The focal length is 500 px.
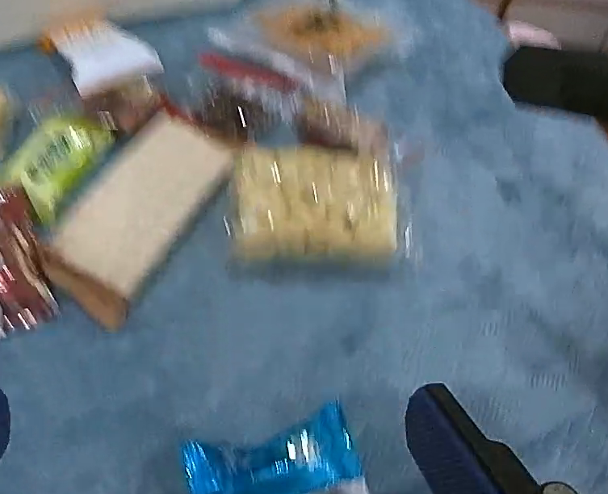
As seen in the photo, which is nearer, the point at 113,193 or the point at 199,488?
the point at 199,488

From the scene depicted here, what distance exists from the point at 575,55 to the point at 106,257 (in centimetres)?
22.5

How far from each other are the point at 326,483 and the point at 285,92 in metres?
0.254

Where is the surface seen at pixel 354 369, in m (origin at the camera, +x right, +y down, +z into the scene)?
(0.026, 0.060, 0.244)

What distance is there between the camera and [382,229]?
10.72 inches

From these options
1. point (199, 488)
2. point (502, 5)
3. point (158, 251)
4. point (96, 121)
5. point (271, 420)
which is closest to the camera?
point (199, 488)

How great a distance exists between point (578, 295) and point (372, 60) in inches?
9.31

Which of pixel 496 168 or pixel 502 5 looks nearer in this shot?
pixel 496 168

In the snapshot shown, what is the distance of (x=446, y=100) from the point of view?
1.218 ft

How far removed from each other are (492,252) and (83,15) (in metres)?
0.353

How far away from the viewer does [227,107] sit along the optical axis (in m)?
0.309

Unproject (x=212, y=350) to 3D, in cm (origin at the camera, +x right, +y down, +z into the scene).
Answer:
(-4.3, 5.0, 23.5)

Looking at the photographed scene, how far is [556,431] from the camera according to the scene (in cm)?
24.5

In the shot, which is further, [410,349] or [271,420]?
[410,349]

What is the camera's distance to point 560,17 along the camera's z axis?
56.66 inches

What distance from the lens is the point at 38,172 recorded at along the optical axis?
0.255 m

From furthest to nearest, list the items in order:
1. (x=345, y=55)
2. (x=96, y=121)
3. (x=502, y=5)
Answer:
(x=502, y=5) > (x=345, y=55) > (x=96, y=121)

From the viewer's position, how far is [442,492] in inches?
3.75

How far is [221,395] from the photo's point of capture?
0.734 ft

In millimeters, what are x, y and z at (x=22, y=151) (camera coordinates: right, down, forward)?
(-166, -59, 259)

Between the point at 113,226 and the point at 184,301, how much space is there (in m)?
0.056

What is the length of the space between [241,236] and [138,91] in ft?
0.388

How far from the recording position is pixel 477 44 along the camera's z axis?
0.431 meters
